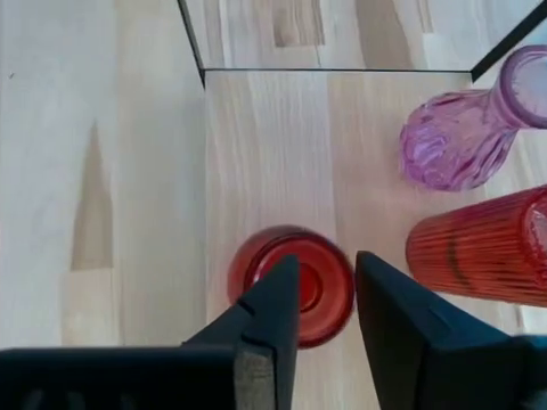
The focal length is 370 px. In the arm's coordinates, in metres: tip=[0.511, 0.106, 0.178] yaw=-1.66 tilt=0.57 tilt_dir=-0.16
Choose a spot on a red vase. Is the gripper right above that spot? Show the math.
Red vase: pixel (543, 246)
Spot straight below the gripper: (296, 277)
Offset right in the image ≈ 0.089 m
Offset up in the image ≈ 0.009 m
Image right, in the arm's axes = (cos(yaw), sin(yaw)) = (cos(-1.66), sin(-1.66)) = (-0.089, -0.996)
Image up, in the arm's axes = (-sin(yaw), cos(yaw)) = (0.996, -0.089)
Move = offset right * image right + offset up * image up = 0.089 * (-0.089, -0.996) + 0.009 * (0.996, -0.089) = (0.001, -0.089) m
Goal = tip + move = (0.511, 0.106) + (0.001, -0.089) = (0.512, 0.017) m
Distance to move = sqrt(0.001^2 + (-0.089)^2) = 0.089 m
Lined up (within 0.02 m)? 0.089 >= 0.02, so no
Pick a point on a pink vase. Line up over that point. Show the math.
Pink vase: pixel (462, 129)
Spot straight below the gripper: (296, 277)
Offset right in the image ≈ 0.081 m
Offset up in the image ≈ 0.074 m
Image right, in the arm's axes = (cos(yaw), sin(yaw)) = (cos(-1.66), sin(-1.66)) = (-0.089, -0.996)
Image up, in the arm's axes = (-sin(yaw), cos(yaw)) = (0.996, -0.089)
Move = offset right * image right + offset up * image up = 0.081 * (-0.089, -0.996) + 0.074 * (0.996, -0.089) = (0.066, -0.087) m
Goal = tip + move = (0.511, 0.106) + (0.066, -0.087) = (0.577, 0.019) m
Distance to move = sqrt(0.066^2 + (-0.087)^2) = 0.109 m
Lined up to begin with (within 0.02 m)? 0.109 >= 0.02, so no
